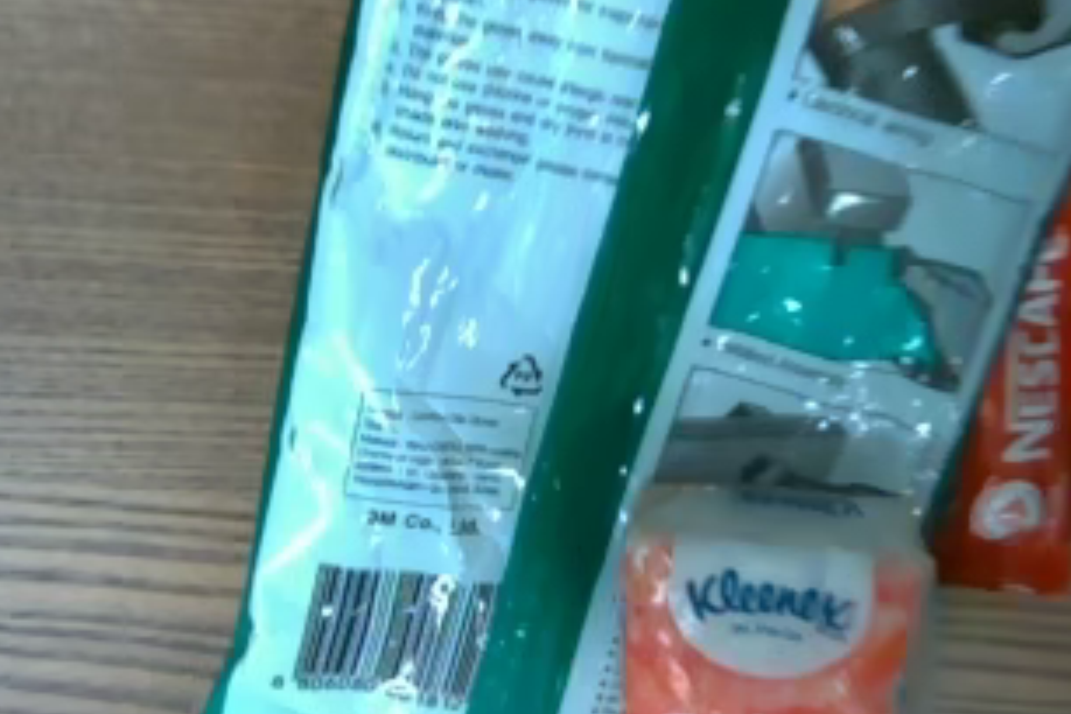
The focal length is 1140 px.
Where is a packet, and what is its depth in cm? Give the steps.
Pixel: (666, 260)
Edges: (326, 166), (1004, 309)
Size in pixels = sqrt((1004 - 326)^2 + (309 - 166)^2) = 693 px
Actual size ≈ 12.6 cm
Distance from the camera = focal length * actual size / size in pixels = 1140 * 12.6 / 693 = 20.7 cm
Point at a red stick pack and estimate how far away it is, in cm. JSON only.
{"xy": [1009, 526], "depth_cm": 23.2}
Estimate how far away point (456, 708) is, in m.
0.237
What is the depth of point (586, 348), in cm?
21.3
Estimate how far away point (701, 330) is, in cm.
21.3
